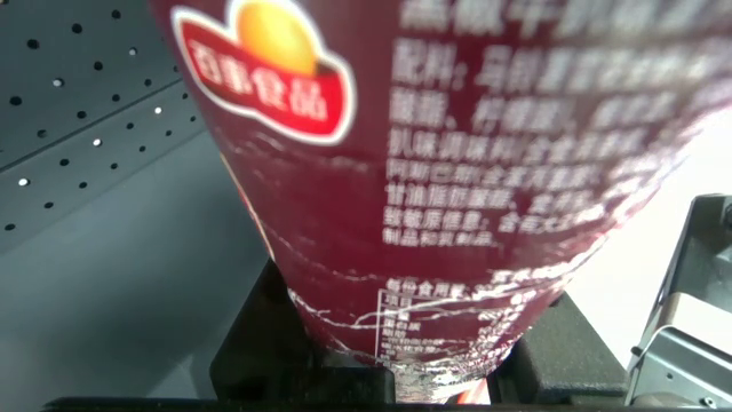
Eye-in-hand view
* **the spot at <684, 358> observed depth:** 39.8 centimetres
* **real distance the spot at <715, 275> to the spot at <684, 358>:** 12.6 centimetres
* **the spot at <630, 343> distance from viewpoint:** 44.7 centimetres
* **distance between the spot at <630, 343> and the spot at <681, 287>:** 9.0 centimetres
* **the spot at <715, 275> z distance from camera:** 45.1 centimetres
